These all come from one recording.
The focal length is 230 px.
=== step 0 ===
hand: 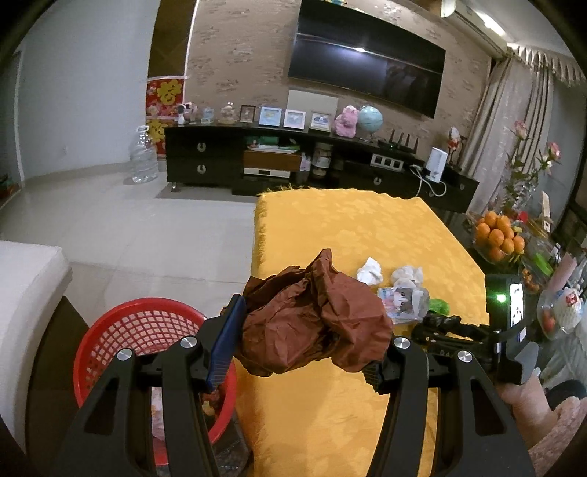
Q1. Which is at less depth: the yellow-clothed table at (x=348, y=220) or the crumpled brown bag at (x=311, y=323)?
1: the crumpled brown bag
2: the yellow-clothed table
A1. 1

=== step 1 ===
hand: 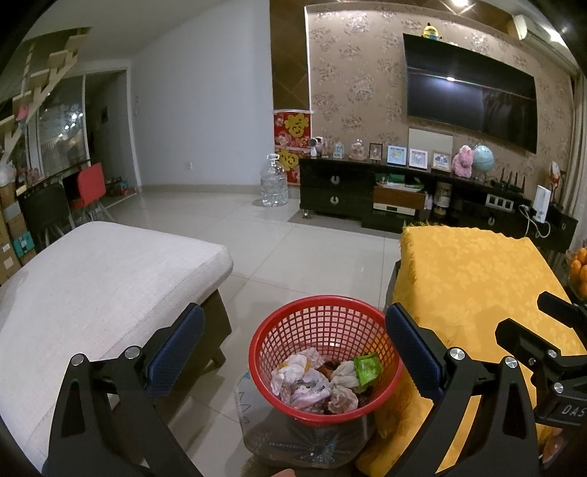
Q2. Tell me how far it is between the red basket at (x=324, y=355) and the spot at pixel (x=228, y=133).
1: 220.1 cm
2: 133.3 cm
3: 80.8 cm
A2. 1

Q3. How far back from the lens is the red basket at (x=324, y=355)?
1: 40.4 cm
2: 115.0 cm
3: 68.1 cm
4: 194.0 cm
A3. 1

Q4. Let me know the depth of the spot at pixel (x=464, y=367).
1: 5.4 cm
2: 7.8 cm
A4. 1

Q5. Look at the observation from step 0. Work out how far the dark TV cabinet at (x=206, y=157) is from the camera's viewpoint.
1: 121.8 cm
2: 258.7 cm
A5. 1

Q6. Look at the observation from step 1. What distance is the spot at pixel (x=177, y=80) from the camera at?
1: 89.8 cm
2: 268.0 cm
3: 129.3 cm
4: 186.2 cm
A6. 4

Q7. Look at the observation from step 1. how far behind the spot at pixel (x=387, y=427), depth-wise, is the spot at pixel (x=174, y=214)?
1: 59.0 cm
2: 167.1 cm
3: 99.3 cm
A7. 2

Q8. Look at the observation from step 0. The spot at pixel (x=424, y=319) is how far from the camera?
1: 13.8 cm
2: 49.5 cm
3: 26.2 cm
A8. 3

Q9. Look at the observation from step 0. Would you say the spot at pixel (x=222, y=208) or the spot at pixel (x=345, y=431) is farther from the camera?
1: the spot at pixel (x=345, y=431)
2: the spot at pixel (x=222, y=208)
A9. 2

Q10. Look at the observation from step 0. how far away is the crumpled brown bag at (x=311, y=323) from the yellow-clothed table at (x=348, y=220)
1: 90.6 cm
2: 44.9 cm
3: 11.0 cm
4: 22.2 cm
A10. 2

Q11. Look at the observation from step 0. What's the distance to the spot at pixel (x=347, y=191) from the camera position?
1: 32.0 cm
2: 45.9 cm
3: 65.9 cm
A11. 3

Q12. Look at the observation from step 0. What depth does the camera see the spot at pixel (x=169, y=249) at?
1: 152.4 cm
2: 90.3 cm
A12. 2

